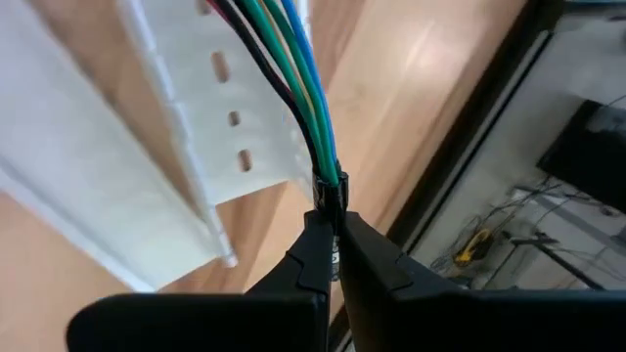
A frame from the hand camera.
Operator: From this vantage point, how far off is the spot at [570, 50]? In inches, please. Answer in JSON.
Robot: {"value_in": 7.8}
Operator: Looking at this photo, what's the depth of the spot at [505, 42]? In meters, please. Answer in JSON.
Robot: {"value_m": 0.190}
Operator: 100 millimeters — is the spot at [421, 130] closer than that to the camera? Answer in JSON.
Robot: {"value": false}
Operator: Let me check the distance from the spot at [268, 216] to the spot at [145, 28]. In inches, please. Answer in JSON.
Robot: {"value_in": 4.4}
